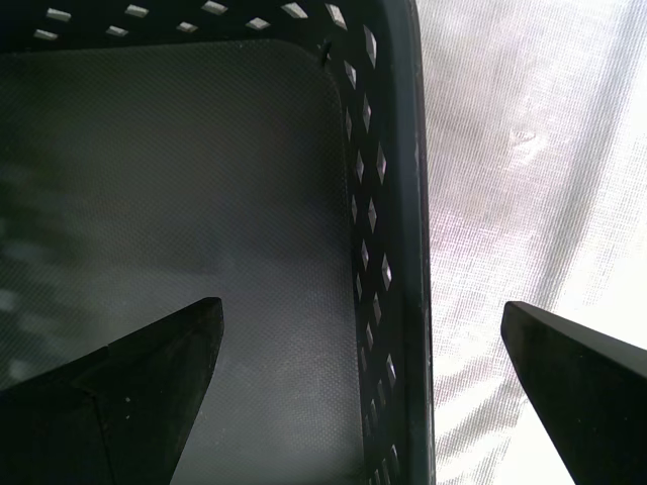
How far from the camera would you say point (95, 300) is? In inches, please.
5.0

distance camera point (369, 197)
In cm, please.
10.1

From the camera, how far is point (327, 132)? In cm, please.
12.4

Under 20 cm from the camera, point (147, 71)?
yes

